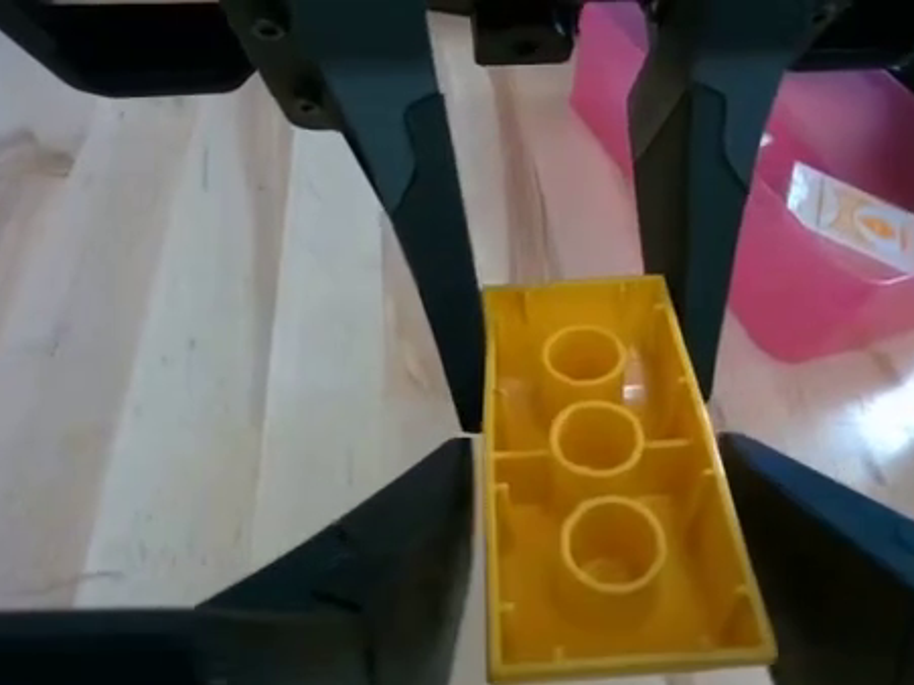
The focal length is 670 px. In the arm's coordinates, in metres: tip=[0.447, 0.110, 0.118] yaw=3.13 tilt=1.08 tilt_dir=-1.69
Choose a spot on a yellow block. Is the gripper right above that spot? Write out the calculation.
Yellow block: pixel (580, 584)
Where the gripper would land: (611, 476)
Gap right in the picture ≈ -0.011 m
Gap up in the picture ≈ -0.027 m
Picture right, in the arm's axes = (cos(yaw), sin(yaw)) = (cos(3.13), sin(3.13)) = (-1.000, 0.012)
Picture up, in the arm's axes = (-sin(yaw), cos(yaw)) = (-0.012, -1.000)
Move = gap right × picture right + gap up × picture up = -0.011 × (-1.000, 0.012) + (-0.027) × (-0.012, -1.000) = (0.011, 0.027) m
Goal = tip + move = (0.447, 0.110) + (0.011, 0.027) = (0.458, 0.137) m
Length of the move = √(0.011² + 0.027²) = 0.029 m
Lined up (within 0.02 m)? 0.029 ≥ 0.02, so no
